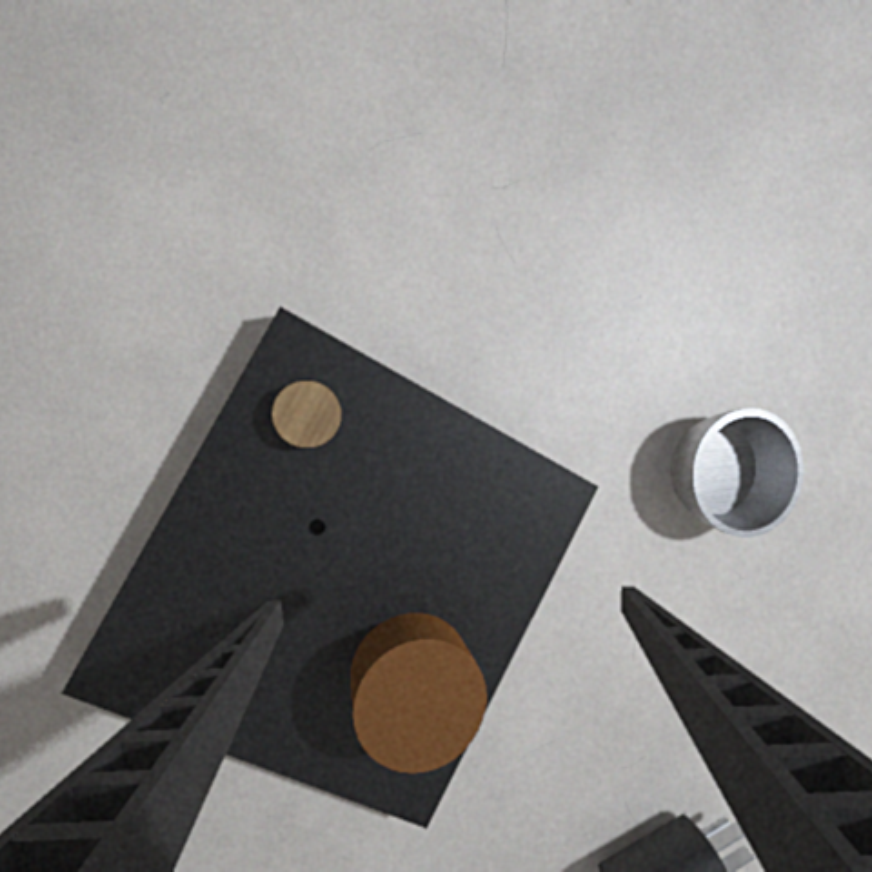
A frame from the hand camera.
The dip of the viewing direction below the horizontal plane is 78°.
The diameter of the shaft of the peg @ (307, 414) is 2.3 cm.
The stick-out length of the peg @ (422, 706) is 2.5 cm.
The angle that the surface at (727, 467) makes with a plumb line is 90°.
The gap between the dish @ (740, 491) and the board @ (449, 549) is 4.1 cm.
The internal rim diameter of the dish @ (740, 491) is 5.1 cm.
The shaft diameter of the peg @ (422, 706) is 4.7 cm.
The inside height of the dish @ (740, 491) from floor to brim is 2.0 cm.
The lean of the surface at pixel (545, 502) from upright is 90°.
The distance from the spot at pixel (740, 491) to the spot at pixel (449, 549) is 14.9 cm.
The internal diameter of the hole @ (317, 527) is 0.6 cm.
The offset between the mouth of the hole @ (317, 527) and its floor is 1.1 cm.
